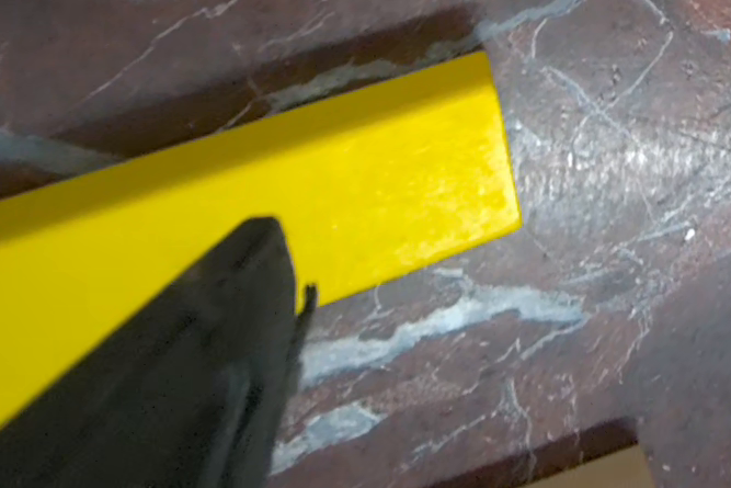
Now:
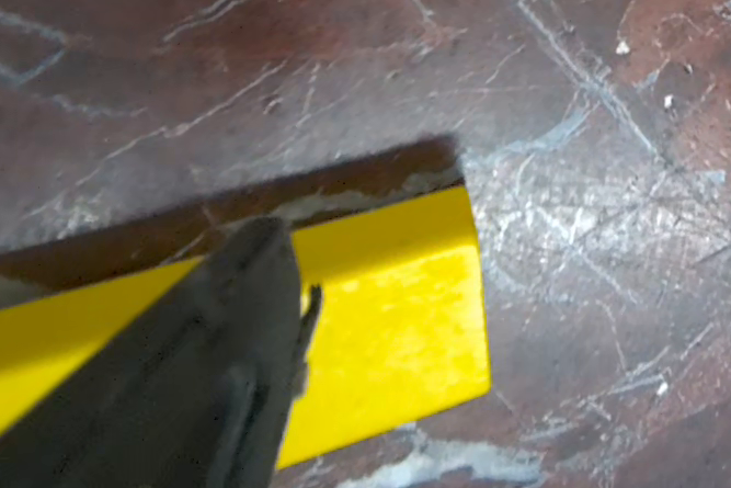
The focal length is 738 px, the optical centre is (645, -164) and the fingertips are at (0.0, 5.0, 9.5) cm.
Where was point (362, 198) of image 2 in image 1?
[390, 66]
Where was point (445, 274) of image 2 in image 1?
[469, 121]
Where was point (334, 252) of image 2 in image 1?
[367, 111]
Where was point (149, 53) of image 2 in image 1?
out of view
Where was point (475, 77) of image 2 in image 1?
out of view
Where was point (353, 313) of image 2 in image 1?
[388, 157]
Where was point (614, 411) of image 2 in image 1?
[646, 256]
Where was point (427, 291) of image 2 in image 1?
[454, 136]
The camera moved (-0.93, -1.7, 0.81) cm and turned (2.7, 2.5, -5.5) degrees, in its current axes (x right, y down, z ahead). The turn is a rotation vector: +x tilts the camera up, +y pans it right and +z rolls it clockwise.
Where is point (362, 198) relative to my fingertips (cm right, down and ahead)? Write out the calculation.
In image 1: (390, 66)
Lens distortion: small
Without the rotation = (390, 66) rotated by (-2.7, -2.5, 5.5) degrees = (326, 81)
Disparity in y = 81 - 198 = -117 px
Pixels from centre = 81 - (-164) = 245 px
Depth = (focal length * move down - pixels from centre * move ahead) / disparity = (738 * (-1.7) - 245 * 0.81) / (-117) = (-1254.6 - 198.45) / (-117) = -1453.05 / (-117) = 12.4 cm
Right of the camera: about -4.8 cm
Down from the camera: about 5.7 cm
From the fingertips = (right, down, depth) - fingertips = (-4.8, 5.7, 12.4) - (0.0, 5.0, 9.5) = (-4.8, 0.7, 2.9) cm
Would closing now pinch that exact spot? no
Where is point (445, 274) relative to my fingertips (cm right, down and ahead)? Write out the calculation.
In image 1: (469, 121)
Lens distortion: small
Without the rotation = (469, 121) rotated by (-2.7, -2.5, 5.5) degrees = (402, 145)
Disparity in y = 145 - 274 = -129 px
Pixels from centre = 145 - (-164) = 309 px
Depth = (focal length * move down - pixels from centre * move ahead) / disparity = (738 * (-1.7) - 309 * 0.81) / (-129) = (-1254.6 - 250.29) / (-129) = -1504.89 / (-129) = 11.7 cm
Right of the camera: about -3.1 cm
Down from the camera: about 6.6 cm
From the fingertips = (right, down, depth) - fingertips = (-3.1, 6.6, 11.7) - (0.0, 5.0, 9.5) = (-3.1, 1.6, 2.2) cm
Would closing now pinch that exact spot? no
